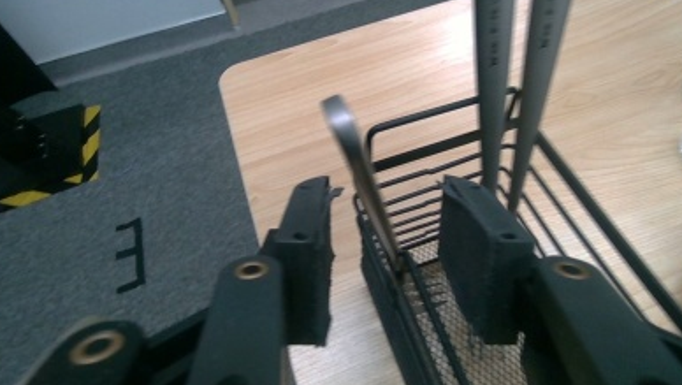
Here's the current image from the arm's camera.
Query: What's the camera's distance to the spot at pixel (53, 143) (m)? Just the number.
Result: 1.181
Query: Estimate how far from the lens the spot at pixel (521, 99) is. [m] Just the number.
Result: 0.150
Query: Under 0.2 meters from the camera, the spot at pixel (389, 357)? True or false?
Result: False
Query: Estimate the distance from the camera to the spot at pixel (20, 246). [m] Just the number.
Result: 1.023
